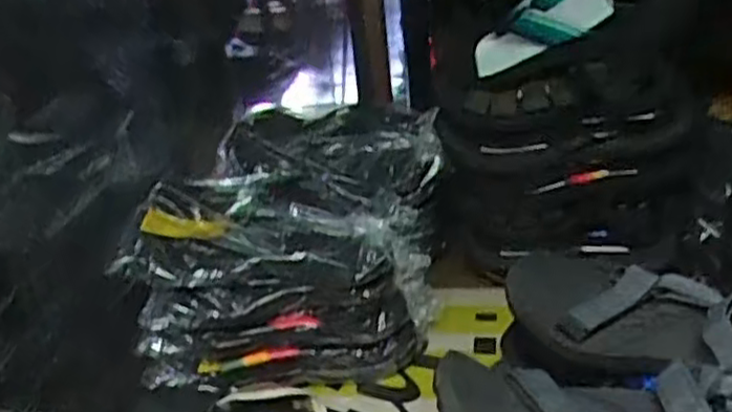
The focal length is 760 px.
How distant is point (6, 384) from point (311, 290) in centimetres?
44.6

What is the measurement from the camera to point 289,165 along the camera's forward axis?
0.986 meters

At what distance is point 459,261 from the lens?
1.004 m

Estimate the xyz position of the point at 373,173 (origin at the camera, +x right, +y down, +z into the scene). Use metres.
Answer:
(0.010, -0.042, 0.984)

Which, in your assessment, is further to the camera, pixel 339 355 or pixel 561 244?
pixel 561 244

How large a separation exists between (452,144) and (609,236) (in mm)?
224

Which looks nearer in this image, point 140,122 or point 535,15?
point 535,15

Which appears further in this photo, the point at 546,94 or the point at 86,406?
the point at 86,406

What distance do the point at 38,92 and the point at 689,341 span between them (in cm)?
82.9

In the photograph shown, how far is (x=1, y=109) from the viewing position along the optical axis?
39.22 inches

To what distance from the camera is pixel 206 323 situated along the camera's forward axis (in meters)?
0.782

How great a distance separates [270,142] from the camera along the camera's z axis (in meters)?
1.008

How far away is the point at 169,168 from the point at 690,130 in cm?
65.4

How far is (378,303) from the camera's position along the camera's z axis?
82.2 cm

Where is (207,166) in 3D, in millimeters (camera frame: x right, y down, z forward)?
(-213, -53, 1017)

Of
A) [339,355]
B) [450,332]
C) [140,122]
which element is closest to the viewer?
[339,355]

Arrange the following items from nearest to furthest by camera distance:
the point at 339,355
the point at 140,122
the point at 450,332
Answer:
the point at 339,355
the point at 450,332
the point at 140,122

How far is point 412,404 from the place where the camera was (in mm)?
805

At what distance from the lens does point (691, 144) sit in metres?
0.887

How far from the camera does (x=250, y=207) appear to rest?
0.877 metres

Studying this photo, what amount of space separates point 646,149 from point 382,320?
0.361m

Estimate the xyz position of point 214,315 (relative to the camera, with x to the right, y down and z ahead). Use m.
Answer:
(-0.156, 0.112, 0.782)

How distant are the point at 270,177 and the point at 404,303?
232mm
